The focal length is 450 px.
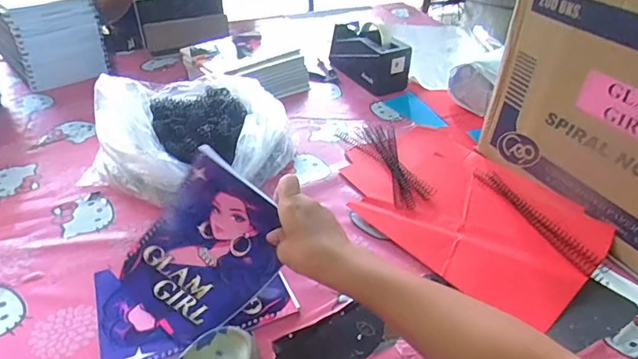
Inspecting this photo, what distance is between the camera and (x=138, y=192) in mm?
624

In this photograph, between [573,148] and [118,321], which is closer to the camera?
[118,321]

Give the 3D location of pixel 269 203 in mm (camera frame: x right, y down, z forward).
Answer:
(-52, 26, 475)

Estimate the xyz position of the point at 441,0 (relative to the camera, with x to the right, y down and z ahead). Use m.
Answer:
(0.598, -0.871, 2.217)

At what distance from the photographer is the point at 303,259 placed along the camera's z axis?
16.62 inches

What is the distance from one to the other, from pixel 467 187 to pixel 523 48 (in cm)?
20.7

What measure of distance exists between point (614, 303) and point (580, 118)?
224mm

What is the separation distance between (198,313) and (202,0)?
2.800 ft

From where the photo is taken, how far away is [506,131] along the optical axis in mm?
687

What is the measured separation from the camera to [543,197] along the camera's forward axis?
2.053 ft

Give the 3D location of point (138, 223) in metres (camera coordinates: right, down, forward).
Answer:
(-0.239, 0.058, 0.602)

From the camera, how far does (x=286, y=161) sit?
707mm

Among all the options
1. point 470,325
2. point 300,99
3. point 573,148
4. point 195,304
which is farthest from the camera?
point 300,99

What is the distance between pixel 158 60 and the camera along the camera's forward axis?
3.455 feet

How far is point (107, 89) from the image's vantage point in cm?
66.2

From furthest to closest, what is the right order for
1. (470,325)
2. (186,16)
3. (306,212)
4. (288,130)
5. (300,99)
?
(186,16) > (300,99) > (288,130) > (306,212) > (470,325)

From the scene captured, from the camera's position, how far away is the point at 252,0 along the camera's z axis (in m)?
1.95

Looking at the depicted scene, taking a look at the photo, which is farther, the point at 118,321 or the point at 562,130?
the point at 562,130

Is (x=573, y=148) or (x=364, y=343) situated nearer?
(x=364, y=343)

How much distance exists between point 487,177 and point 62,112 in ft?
2.49

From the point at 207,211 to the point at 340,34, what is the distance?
0.61 meters

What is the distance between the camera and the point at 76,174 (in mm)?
689

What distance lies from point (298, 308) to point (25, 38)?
75.8cm
